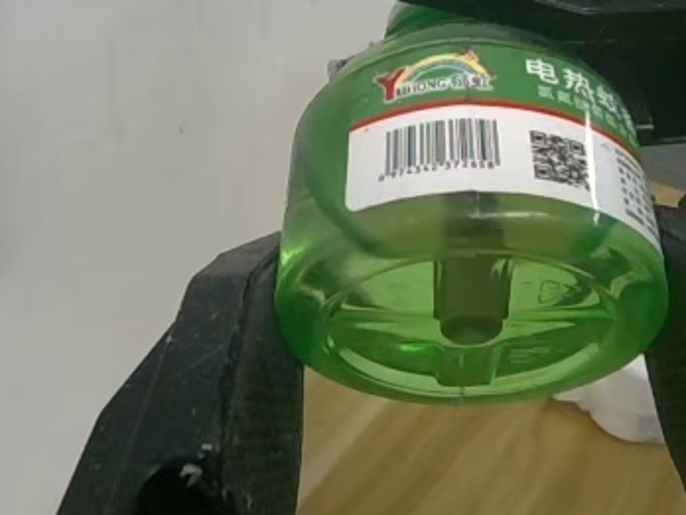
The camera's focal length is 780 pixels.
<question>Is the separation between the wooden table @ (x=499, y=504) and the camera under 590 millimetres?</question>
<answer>yes</answer>
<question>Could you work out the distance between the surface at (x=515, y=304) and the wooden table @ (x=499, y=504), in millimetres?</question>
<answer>283 millimetres</answer>
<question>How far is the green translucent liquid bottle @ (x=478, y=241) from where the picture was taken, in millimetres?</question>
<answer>74 millimetres</answer>
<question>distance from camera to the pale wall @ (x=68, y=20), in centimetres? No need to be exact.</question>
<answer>22 centimetres</answer>
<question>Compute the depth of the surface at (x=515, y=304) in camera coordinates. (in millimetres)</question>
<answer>83 millimetres</answer>
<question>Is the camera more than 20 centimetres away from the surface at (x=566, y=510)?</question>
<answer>yes</answer>
